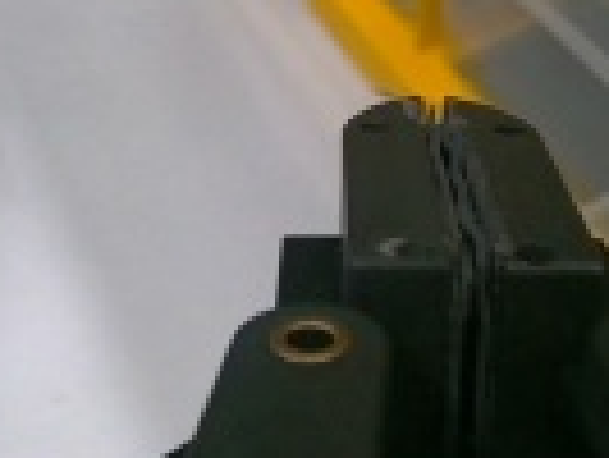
Given 47 cm, is point (98,437) nearer the camera than that? Yes.
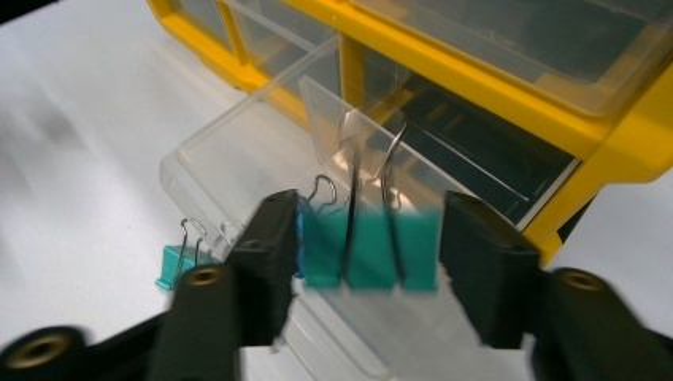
Given 19 cm, is point (586,78) nearer the camera than that? Yes.
